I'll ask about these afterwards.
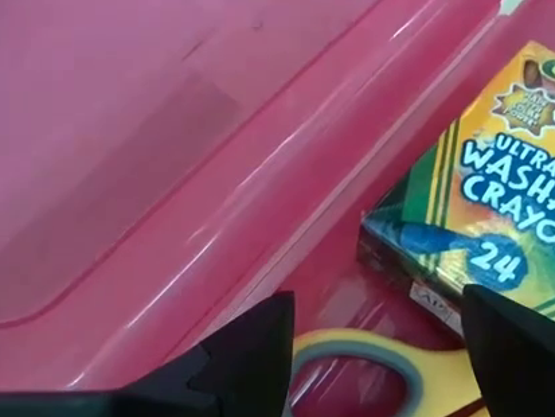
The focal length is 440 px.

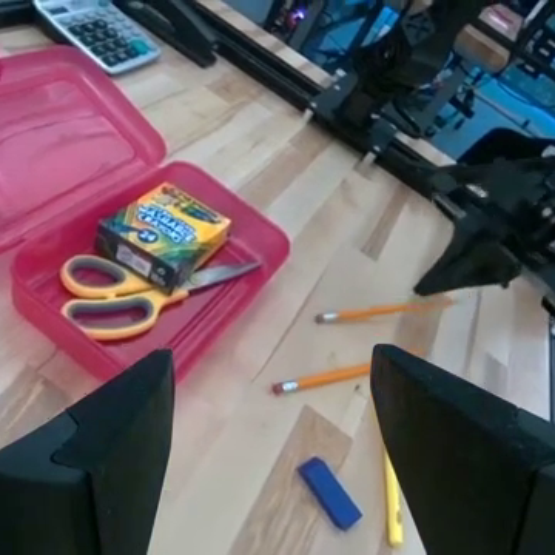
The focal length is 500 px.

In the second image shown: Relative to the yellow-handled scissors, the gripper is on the right.
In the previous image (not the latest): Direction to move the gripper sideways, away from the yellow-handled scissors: left.
